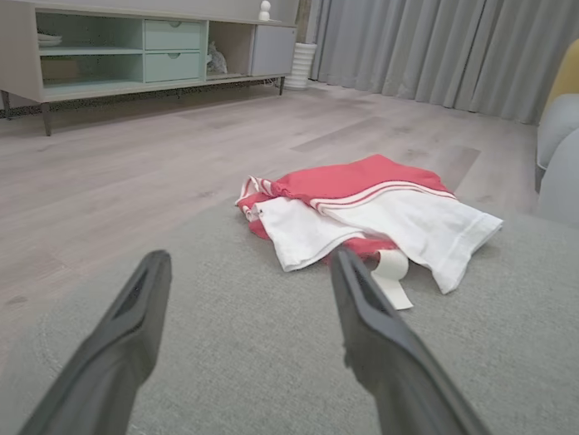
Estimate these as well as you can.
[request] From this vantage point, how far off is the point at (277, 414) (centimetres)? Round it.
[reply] 22 centimetres
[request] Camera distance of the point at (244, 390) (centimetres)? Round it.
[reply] 23 centimetres
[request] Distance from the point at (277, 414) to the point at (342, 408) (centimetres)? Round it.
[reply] 4 centimetres
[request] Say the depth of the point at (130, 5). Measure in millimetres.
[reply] 2176 millimetres
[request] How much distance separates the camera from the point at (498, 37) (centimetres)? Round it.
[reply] 336 centimetres
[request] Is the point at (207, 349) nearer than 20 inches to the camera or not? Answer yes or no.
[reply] Yes
